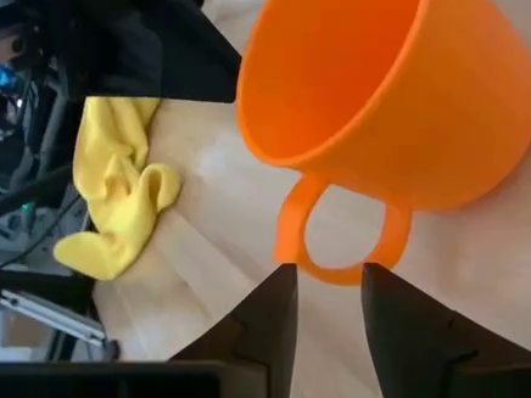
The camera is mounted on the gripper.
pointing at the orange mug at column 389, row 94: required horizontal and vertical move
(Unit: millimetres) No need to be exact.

right by 12, up by 48

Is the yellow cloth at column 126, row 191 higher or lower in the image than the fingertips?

higher

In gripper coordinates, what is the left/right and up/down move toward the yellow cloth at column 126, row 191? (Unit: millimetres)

left by 216, down by 89

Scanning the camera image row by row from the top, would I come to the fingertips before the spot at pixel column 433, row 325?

yes

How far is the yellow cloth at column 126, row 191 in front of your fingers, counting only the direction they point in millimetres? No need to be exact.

355

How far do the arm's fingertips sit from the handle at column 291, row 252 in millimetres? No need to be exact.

36

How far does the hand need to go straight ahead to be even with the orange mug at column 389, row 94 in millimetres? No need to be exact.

8

